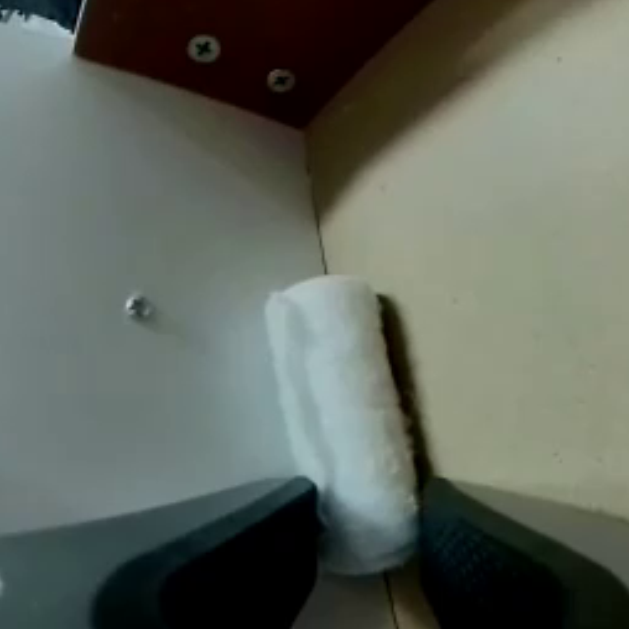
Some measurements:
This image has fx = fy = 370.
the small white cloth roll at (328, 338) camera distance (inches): 4
